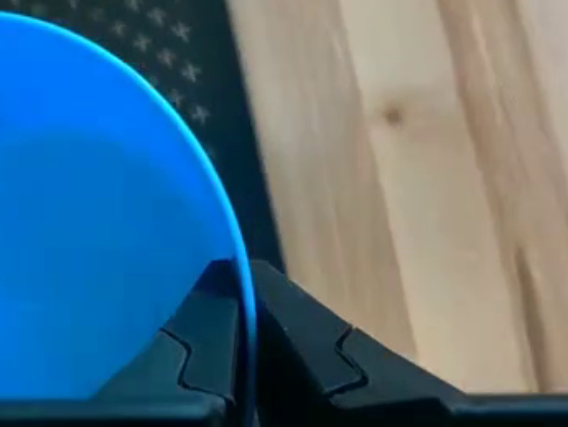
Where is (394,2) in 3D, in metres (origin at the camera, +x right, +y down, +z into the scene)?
(0.038, -0.074, 0.192)

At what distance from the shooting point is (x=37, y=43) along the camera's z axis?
94mm

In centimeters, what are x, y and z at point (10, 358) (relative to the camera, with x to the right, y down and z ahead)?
(-6.7, 3.6, 12.5)

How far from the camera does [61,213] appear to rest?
0.12 meters

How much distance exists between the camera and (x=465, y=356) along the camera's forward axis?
0.658 ft

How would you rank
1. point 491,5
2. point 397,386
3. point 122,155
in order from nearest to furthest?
point 397,386 < point 122,155 < point 491,5

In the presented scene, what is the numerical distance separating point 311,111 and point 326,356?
0.454 ft

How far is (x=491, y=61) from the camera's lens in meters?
0.19

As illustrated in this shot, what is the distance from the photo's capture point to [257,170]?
0.20 meters

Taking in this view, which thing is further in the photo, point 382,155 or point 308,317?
point 382,155

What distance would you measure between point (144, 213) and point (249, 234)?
80 millimetres

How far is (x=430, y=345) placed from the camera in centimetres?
20.1

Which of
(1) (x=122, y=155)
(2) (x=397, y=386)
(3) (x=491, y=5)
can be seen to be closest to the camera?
(2) (x=397, y=386)

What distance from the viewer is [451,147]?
19.5 cm

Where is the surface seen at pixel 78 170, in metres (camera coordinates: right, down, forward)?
(-0.049, -0.010, 0.121)

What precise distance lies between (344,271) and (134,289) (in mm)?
96

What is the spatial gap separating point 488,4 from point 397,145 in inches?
2.18

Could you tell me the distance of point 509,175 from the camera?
195 millimetres

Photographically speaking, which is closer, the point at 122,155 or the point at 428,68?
the point at 122,155

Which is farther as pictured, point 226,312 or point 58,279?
point 58,279

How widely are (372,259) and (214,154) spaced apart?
0.07 metres

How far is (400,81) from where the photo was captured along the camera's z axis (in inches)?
7.65

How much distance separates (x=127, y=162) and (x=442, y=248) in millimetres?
121
